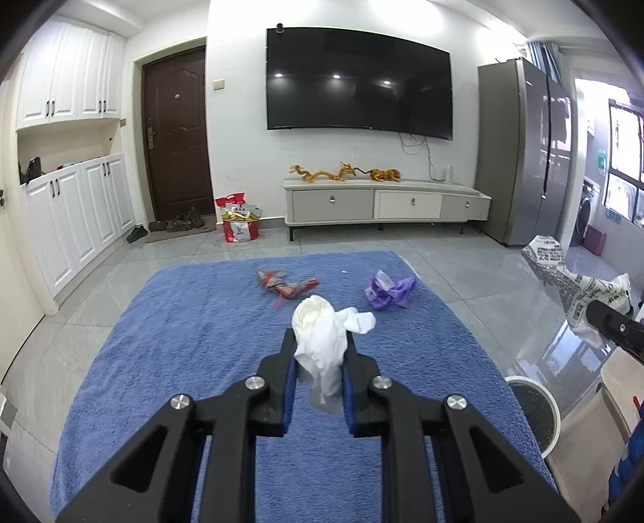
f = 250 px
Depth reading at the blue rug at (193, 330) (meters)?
0.34
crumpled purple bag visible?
Yes.
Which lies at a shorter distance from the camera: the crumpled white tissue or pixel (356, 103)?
crumpled white tissue
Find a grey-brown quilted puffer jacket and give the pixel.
Not visible.
